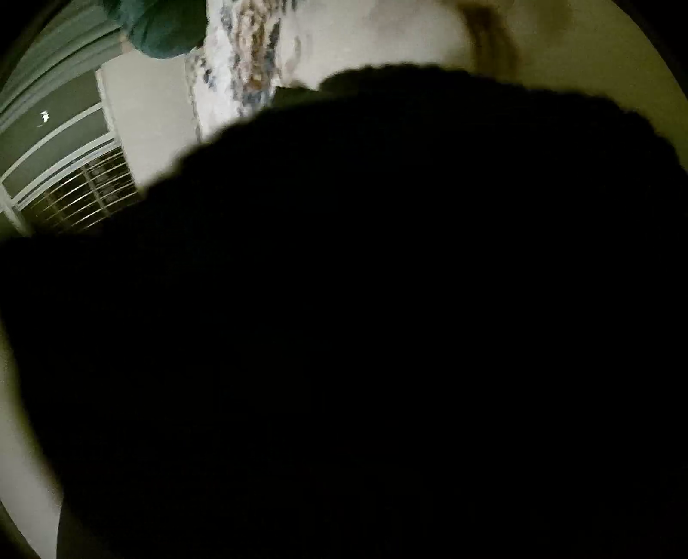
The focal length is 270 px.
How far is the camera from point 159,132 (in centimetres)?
95.5

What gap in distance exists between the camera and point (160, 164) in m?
1.128

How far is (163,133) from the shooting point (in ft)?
3.184

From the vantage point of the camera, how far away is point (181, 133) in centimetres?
103.6
